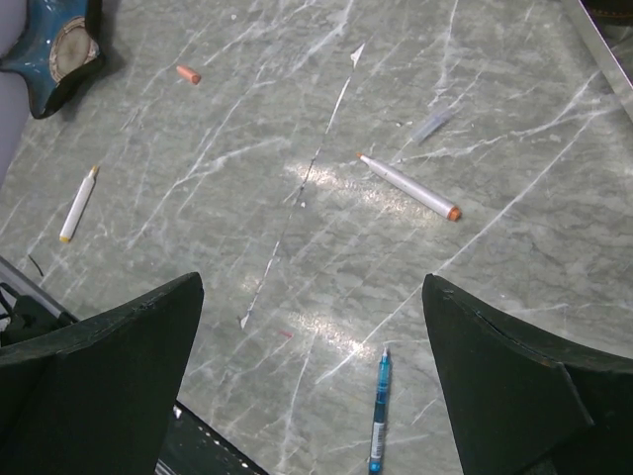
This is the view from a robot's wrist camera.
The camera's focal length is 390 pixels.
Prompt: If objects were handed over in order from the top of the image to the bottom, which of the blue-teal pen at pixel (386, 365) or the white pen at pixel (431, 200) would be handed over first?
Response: The white pen

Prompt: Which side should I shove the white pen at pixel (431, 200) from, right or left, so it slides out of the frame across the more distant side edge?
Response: Right

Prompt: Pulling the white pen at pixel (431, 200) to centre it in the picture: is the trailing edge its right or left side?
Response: Right

